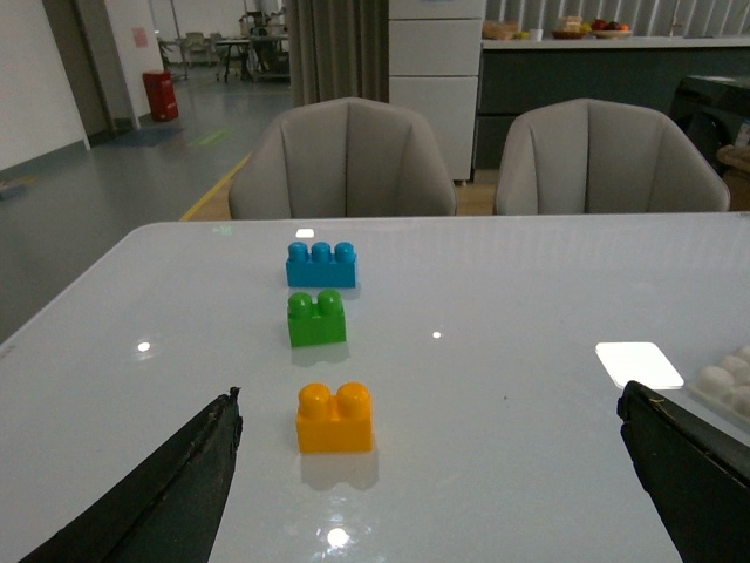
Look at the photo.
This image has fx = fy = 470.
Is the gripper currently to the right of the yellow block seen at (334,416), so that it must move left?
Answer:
Yes
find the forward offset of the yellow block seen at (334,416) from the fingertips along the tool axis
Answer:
Still 201 mm.
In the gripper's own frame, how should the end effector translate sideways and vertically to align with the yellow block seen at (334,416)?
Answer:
Move 42 mm to the left and 213 mm down.
